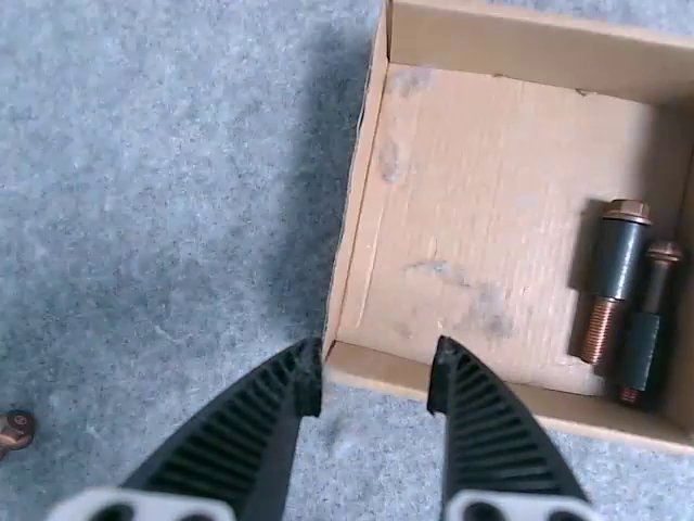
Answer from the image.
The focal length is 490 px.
[INFO] the point at (348, 454) distance from viewpoint (m): 0.24
[INFO] larger camera distance the point at (629, 28) or the point at (113, 224): point at (113, 224)
[INFO] nearer to lens (the point at (492, 405) / the point at (227, 278)): point at (492, 405)
[INFO] the point at (384, 72) depth (from camera) (m): 0.23
[INFO] camera-to-point at (175, 22) distance (m): 0.25
[INFO] measured distance the point at (227, 278) to the point at (384, 72) (m): 0.13
[INFO] straight-line distance the point at (348, 454) to the point at (175, 22) (m): 0.23
[INFO] d(the point at (113, 224), the point at (629, 28)) (m): 0.25
